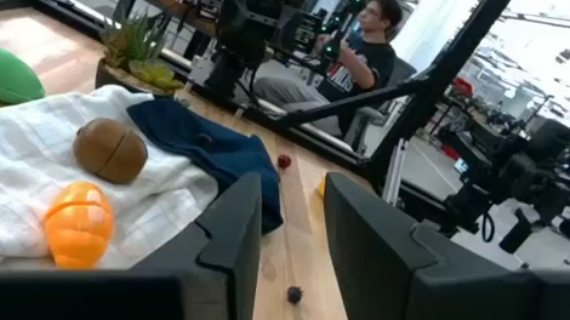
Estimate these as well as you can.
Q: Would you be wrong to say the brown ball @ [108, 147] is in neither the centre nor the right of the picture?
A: no
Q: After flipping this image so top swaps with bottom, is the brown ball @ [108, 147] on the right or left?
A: left
